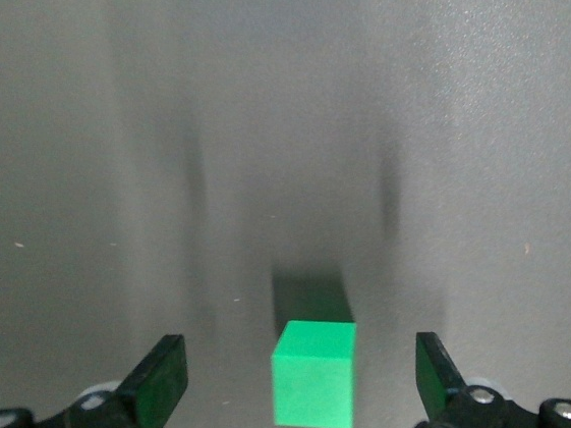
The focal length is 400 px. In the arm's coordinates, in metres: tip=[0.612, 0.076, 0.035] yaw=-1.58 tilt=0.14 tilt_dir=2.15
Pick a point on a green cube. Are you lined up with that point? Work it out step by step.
Green cube: at (316, 374)
Going straight down, the gripper lands at: (308, 340)
Gap right in the image ≈ 0.005 m
Gap up in the image ≈ -0.011 m
Image right, in the arm's axes = (cos(yaw), sin(yaw)) = (cos(-1.58), sin(-1.58)) = (-0.009, -1.000)
Image up, in the arm's axes = (-sin(yaw), cos(yaw)) = (1.000, -0.009)
Move = gap right × image right + gap up × image up = 0.005 × (-0.009, -1.000) + (-0.011) × (1.000, -0.009) = (-0.011, -0.005) m
New position = tip + move = (0.612, 0.076) + (-0.011, -0.005) = (0.601, 0.071) m
Length of the move = √((-0.011)² + (-0.005)²) = 0.012 m
Lined up (within 0.02 m)? 0.012 < 0.02, so yes
